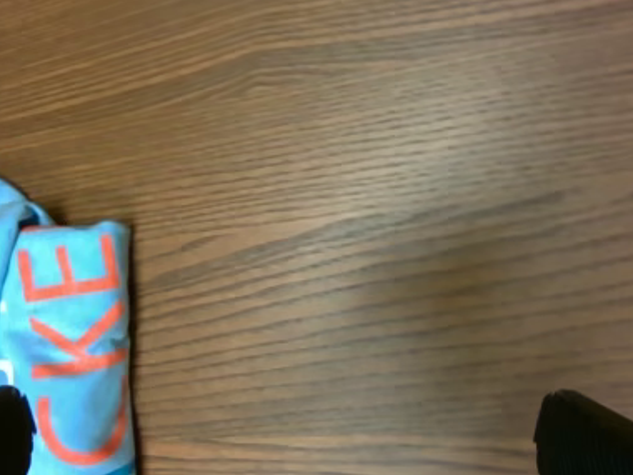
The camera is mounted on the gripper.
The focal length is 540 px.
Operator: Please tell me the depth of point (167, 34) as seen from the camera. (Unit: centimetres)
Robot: 31.6 centimetres
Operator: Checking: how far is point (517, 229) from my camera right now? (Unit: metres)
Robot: 0.281 metres
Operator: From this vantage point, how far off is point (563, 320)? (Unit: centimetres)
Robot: 27.9 centimetres
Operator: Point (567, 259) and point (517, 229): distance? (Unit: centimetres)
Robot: 2.8 centimetres
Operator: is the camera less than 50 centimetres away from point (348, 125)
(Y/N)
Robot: Y
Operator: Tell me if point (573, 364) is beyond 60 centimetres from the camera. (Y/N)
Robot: N
